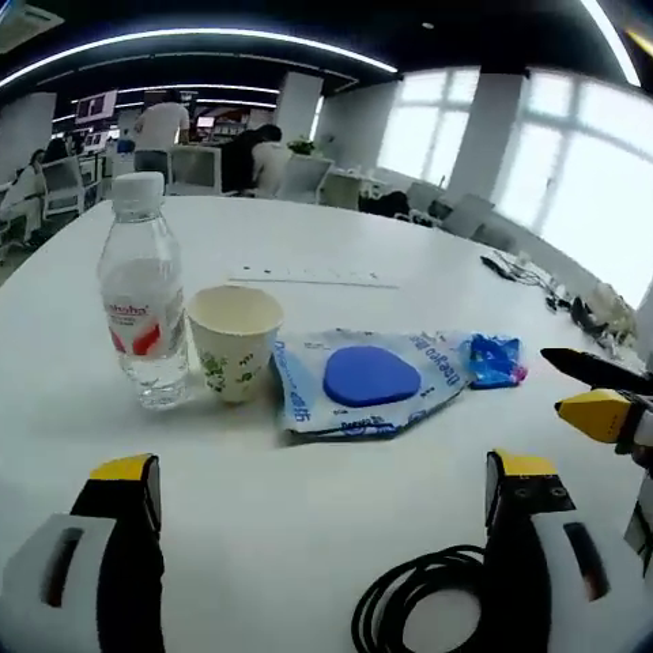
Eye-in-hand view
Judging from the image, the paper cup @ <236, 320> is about 8.6 cm long.
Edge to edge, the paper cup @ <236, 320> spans 6.2 cm.
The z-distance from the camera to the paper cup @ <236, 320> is 22.6 cm.
